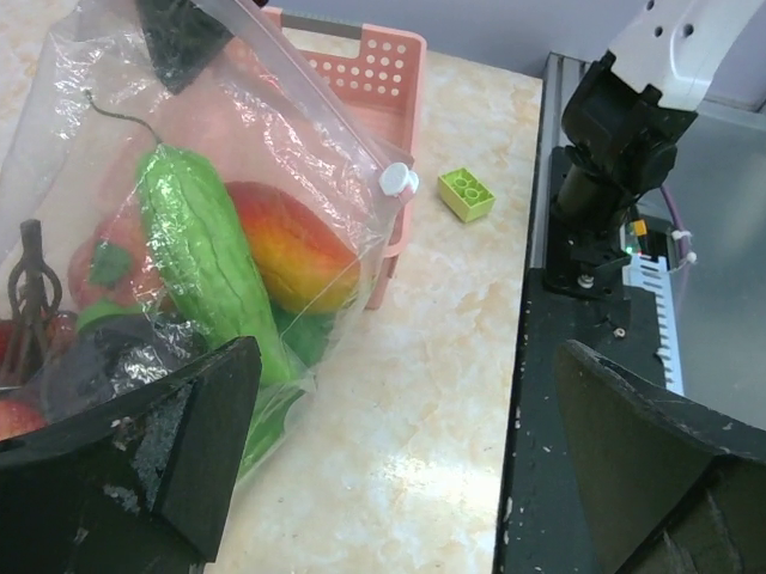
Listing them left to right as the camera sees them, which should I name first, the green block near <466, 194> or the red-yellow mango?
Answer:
the red-yellow mango
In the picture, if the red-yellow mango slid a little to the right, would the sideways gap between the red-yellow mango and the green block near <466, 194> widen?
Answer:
no
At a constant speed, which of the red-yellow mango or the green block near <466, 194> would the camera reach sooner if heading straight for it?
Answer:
the red-yellow mango
